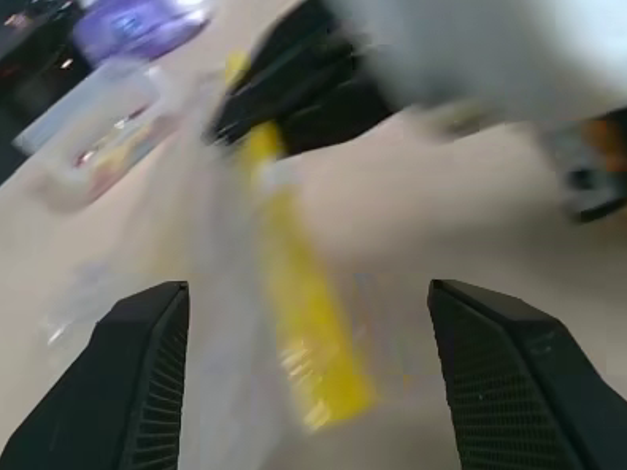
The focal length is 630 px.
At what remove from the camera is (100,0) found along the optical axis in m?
0.569

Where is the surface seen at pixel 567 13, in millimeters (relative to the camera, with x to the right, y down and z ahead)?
(33, -29, 87)

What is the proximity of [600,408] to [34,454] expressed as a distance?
58mm

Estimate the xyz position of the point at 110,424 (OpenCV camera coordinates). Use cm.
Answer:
(-2.1, 1.9, 6.1)

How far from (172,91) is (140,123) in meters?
0.049

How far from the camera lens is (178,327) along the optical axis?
3.49 inches

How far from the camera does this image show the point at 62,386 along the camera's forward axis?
67mm

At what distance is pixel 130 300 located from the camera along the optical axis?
0.297 feet

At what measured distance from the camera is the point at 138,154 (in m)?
0.425

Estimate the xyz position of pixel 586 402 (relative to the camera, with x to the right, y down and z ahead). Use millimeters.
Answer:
(28, 18, 68)

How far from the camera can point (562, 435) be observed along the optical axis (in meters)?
0.065

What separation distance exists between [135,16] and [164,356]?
54.6 cm

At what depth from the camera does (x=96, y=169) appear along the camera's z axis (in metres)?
0.432

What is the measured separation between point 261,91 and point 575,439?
12.5cm

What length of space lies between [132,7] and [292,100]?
0.456 metres

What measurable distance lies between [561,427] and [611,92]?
0.049 metres

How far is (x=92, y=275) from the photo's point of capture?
328 millimetres

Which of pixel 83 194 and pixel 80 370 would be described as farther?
pixel 83 194

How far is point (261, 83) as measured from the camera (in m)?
0.167
